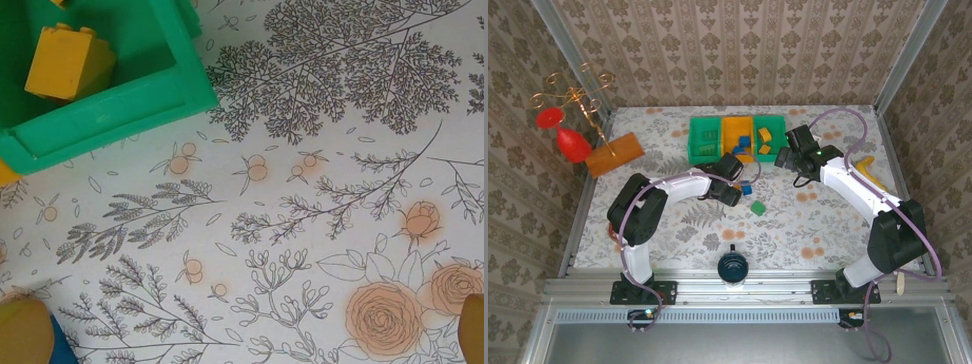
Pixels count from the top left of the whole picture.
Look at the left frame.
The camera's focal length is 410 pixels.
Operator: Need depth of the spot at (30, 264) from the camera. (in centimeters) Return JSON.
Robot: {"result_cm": 26.3}
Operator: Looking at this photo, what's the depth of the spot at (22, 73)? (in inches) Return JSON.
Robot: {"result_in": 9.6}
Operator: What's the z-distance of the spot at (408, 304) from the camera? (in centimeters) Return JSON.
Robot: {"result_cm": 21.8}
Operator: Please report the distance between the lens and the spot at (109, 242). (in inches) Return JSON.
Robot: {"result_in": 10.0}
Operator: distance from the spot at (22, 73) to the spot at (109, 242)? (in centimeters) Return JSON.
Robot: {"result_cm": 11.4}
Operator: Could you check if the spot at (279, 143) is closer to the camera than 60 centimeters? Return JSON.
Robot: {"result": true}
